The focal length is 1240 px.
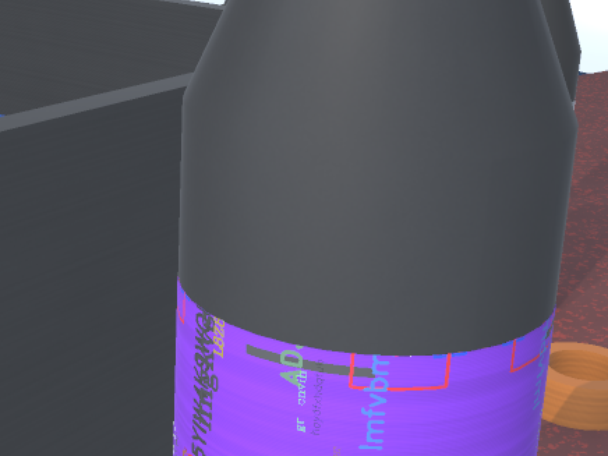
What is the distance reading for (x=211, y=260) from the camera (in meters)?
0.226

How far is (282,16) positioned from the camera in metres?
0.213

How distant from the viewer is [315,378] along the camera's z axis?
8.60 inches

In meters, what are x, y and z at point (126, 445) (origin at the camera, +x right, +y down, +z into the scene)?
(-0.048, 0.059, 0.333)

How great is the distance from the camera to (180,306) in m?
0.242

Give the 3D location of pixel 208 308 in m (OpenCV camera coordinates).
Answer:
(-0.018, 0.015, 0.229)

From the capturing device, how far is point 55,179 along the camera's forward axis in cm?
28.6

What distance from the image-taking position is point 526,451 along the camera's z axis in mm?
241

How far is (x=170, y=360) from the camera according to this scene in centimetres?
34.3

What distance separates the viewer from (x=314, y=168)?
0.207m

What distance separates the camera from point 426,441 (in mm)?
222
